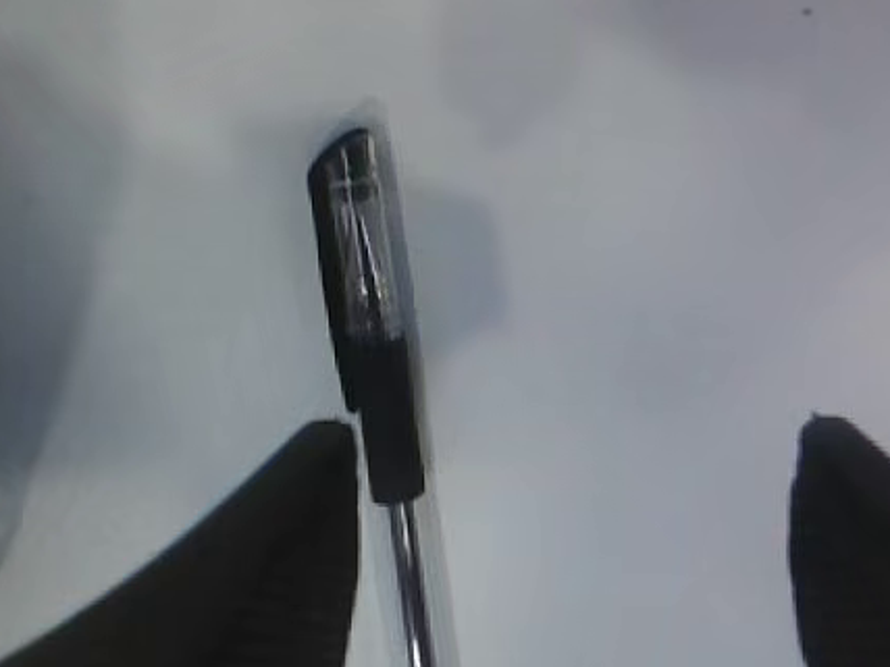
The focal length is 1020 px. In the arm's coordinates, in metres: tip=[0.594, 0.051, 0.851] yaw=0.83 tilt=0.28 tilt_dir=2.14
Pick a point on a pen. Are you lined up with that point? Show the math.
Pen: at (362, 262)
Where the gripper would land: (540, 349)
Gap right in the image ≈ -0.032 m
Gap up in the image ≈ 0.018 m
Image right, in the arm's axes = (cos(yaw), sin(yaw)) = (cos(0.83), sin(0.83)) = (0.675, 0.738)
Image up, in the arm's axes = (-sin(yaw), cos(yaw)) = (-0.738, 0.675)
Move = gap right × image right + gap up × image up = -0.032 × (0.675, 0.738) + 0.018 × (-0.738, 0.675) = (-0.035, -0.011) m
New position = tip + move = (0.594, 0.051) + (-0.035, -0.011) = (0.559, 0.040) m
Length of the move = √((-0.035)² + (-0.011)²) = 0.037 m
Lined up (within 0.02 m)? 0.037 ≥ 0.02, so no
